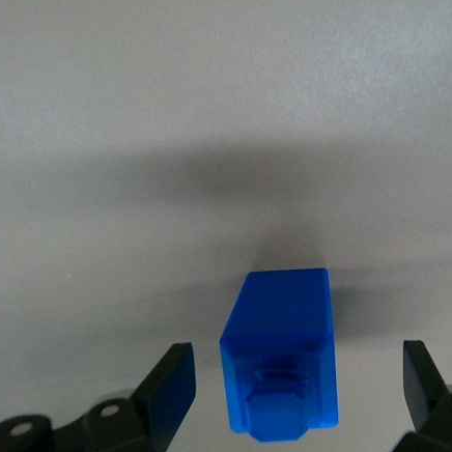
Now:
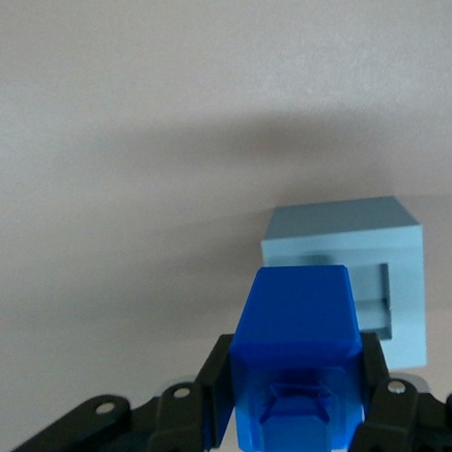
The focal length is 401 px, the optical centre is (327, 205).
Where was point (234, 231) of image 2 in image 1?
out of view
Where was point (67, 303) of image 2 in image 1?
[278, 174]
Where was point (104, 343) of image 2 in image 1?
[324, 239]
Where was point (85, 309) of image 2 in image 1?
[303, 184]
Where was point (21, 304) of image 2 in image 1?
[209, 175]
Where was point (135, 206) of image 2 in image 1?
[401, 16]
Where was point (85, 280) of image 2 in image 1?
[310, 137]
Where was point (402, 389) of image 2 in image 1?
on the gripper
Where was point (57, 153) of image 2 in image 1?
out of view
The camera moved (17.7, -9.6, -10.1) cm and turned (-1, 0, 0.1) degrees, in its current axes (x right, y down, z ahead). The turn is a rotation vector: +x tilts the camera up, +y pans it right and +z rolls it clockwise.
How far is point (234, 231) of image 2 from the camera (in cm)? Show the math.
Same point in image 1: out of view, so can't triangulate
Estimated depth ≈ 29.8 cm
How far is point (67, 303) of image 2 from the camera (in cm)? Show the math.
Same point in image 1: (278, 174)
Lens distortion: small
With the camera's turn undone = (278, 174) rotated by (1, 0, -0.1) degrees = (278, 167)
Parallax in x = 278 - 67 = 211 px
Pixels from centre = 278 - 327 = -49 px
Depth = (focal length × move right - pixels from centre × move ahead) / parallax = (401 × 17.7 - (-49) × (-10.1)) / 211 = (7097.7 - 494.9) / 211 = 6602.8 / 211 = 31.3 cm
